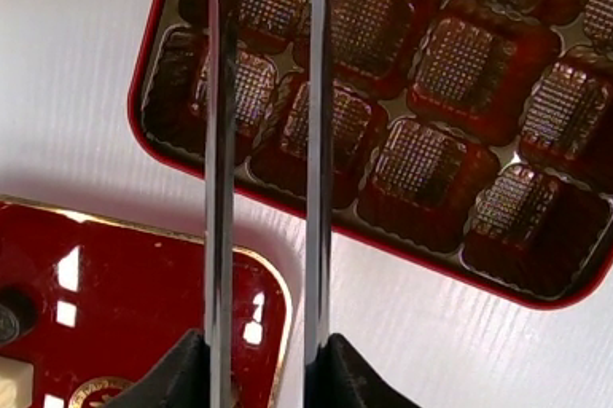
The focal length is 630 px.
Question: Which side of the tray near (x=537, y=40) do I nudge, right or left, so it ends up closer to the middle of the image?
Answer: right

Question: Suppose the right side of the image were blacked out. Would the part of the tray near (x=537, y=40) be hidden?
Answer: yes

